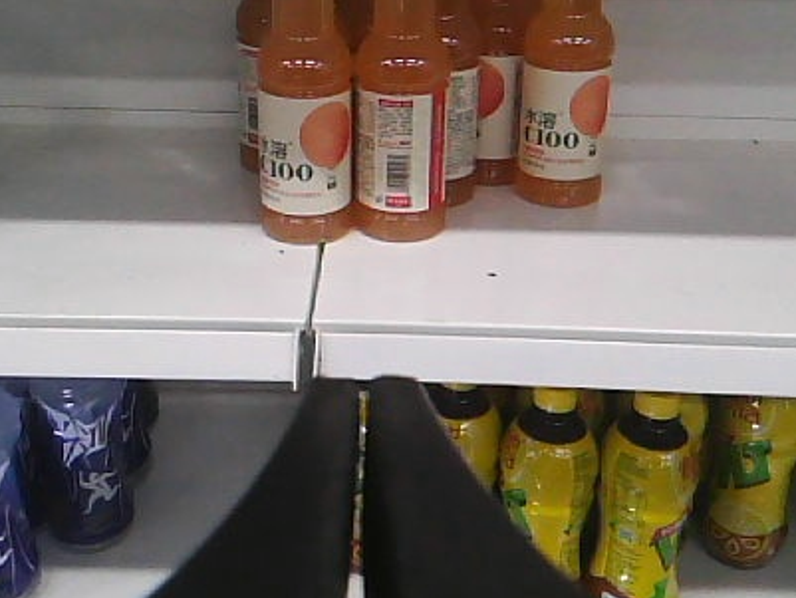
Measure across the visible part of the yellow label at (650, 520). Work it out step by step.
Real span ≈ 5.3 cm
Edges: (602, 515), (681, 524)
Apparent span = sqrt((681 - 602)^2 + (524 - 515)^2) = 80 px
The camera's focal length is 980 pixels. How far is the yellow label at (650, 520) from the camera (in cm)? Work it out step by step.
Depth = focal length * real span / apparent span = 980 * 5.3 / 80 = 64.9 cm
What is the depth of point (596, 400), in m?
0.691
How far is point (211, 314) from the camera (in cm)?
57.8
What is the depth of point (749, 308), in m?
0.587
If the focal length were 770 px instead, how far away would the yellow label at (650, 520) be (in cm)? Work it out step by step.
Depth = focal length * real span / apparent span = 770 * 5.3 / 80 = 51.0 cm
